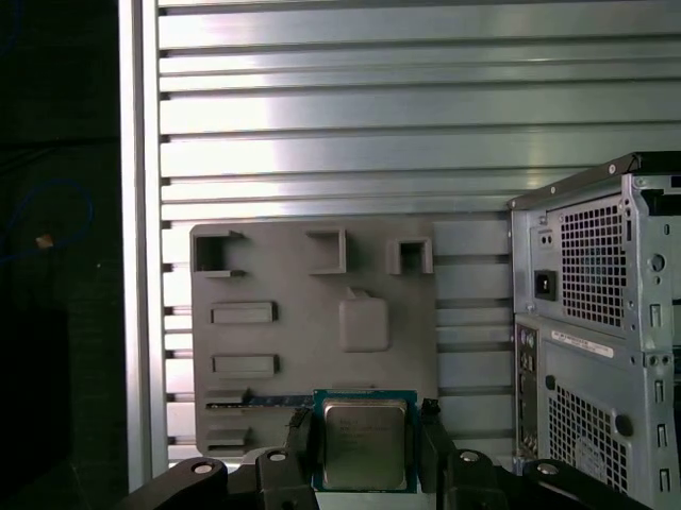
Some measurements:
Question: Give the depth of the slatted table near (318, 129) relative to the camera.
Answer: Roughly 15.3 in.

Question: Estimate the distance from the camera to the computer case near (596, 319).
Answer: 10.7 in or so.

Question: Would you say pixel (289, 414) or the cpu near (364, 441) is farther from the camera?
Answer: The more distant is pixel (289, 414).

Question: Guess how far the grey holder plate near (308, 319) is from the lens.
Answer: It's roughly 14.9 in from the lens.

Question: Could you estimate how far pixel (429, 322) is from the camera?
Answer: Pixel (429, 322) sits about 14.9 in away.

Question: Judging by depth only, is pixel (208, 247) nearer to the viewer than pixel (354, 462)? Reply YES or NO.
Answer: NO.

